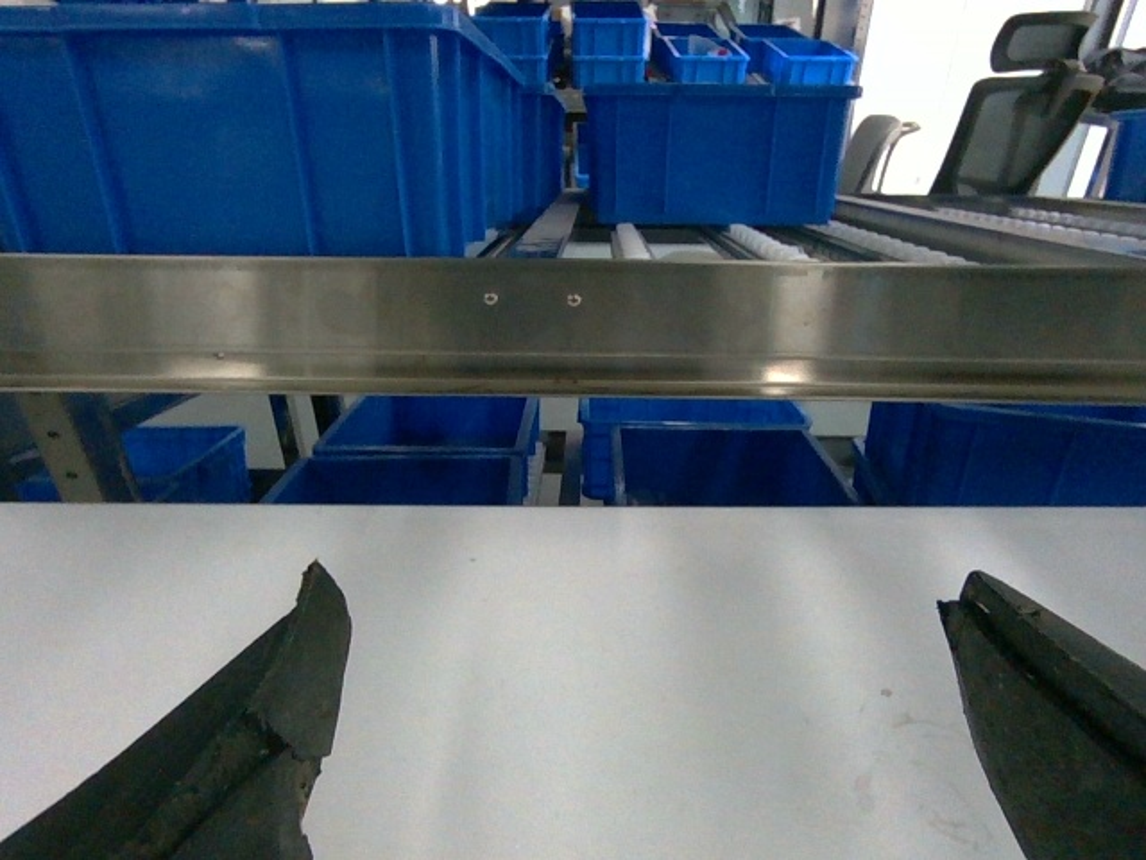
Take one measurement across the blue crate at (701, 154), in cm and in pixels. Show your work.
Physical span: about 31.9 cm
Endpoints: (591, 154), (840, 154)
Span in pixels = 840 - 591 = 249 px
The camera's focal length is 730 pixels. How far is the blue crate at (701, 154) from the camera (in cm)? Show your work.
Depth = focal length * physical span / span in pixels = 730 * 31.9 / 249 = 93.5 cm
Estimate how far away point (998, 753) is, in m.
0.089
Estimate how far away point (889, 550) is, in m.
0.522
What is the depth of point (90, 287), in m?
0.482
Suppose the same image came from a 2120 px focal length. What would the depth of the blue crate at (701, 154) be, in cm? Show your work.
Depth = focal length * physical span / span in pixels = 2120 * 31.9 / 249 = 271.6 cm
